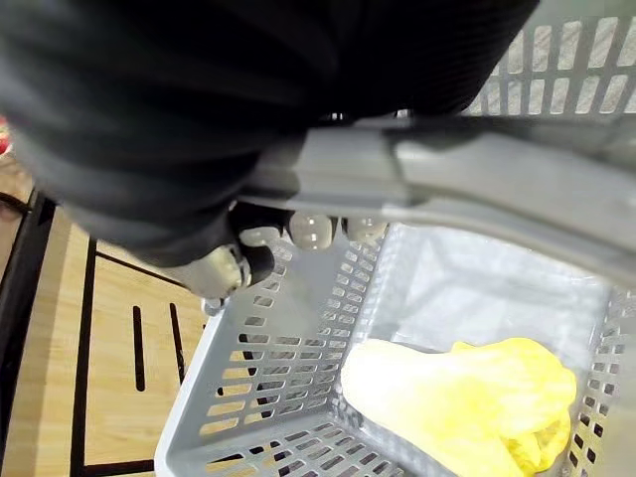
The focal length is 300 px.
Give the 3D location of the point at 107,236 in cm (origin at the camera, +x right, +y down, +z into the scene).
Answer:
(-4.8, -0.3, 7.1)

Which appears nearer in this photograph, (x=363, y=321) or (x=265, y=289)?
(x=265, y=289)

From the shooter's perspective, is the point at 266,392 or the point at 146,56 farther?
the point at 266,392

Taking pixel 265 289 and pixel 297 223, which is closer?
pixel 297 223

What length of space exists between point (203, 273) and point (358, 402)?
0.840ft

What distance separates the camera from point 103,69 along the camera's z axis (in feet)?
0.140

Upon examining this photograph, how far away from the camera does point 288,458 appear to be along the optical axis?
0.730ft

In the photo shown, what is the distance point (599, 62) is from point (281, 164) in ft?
0.657

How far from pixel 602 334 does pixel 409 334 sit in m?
0.144

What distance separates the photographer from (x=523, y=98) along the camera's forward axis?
194 mm

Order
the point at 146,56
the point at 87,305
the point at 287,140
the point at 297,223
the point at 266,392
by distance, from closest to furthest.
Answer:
the point at 146,56 < the point at 287,140 < the point at 297,223 < the point at 266,392 < the point at 87,305

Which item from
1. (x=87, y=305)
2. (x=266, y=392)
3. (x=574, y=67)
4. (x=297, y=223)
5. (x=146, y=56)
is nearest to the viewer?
(x=146, y=56)

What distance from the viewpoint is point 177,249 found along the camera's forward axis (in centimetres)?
7.5

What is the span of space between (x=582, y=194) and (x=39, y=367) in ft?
1.717

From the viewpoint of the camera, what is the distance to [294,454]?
229mm

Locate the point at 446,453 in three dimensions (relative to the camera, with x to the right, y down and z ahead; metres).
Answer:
(0.106, 0.159, 0.233)

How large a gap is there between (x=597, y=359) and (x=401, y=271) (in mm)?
165

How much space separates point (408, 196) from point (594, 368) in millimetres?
257

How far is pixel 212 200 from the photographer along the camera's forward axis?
64 mm

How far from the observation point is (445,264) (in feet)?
0.996

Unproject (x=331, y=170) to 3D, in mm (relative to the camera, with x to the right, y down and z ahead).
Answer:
(4, -17, 62)

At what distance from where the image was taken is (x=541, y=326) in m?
0.241

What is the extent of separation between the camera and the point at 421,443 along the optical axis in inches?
9.83
